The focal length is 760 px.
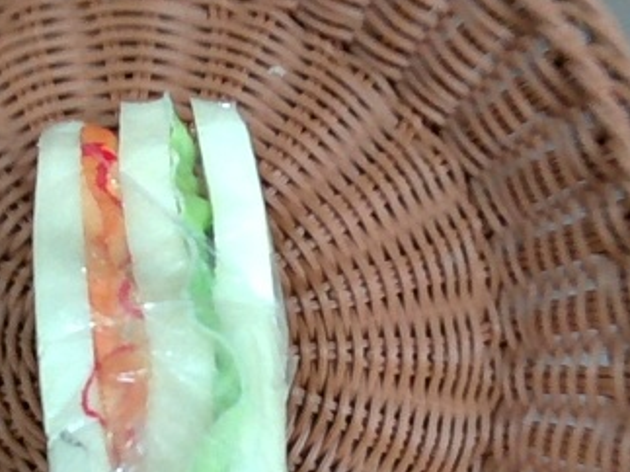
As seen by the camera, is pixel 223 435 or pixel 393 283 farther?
pixel 393 283

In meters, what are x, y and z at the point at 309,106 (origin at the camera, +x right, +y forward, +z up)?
(-0.002, 0.226, 0.037)

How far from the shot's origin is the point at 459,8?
206 mm

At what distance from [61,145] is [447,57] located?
11.8cm

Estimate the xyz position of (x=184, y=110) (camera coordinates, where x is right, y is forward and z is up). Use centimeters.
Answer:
(-2.7, 15.7, 2.6)

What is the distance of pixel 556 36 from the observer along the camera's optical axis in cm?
19.4

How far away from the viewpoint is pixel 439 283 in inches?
9.08

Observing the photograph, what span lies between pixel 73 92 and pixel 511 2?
12.1 centimetres

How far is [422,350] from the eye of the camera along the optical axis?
0.747 ft

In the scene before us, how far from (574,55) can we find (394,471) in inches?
4.93

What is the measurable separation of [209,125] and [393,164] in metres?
0.091

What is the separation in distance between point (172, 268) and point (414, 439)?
0.418 feet

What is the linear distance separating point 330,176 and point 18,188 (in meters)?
0.091

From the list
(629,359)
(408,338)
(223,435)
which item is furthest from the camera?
(408,338)

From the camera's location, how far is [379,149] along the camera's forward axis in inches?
9.09

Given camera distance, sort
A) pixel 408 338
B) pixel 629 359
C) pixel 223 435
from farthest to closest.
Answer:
pixel 408 338, pixel 629 359, pixel 223 435

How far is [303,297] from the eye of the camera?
8.87 inches

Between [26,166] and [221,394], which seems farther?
[26,166]

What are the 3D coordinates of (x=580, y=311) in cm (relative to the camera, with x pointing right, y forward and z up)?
(7.3, 21.4, -2.1)

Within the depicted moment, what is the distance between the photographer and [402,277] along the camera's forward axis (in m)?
0.227

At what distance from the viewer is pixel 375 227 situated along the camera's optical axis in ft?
0.745

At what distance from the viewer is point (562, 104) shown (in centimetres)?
20.4
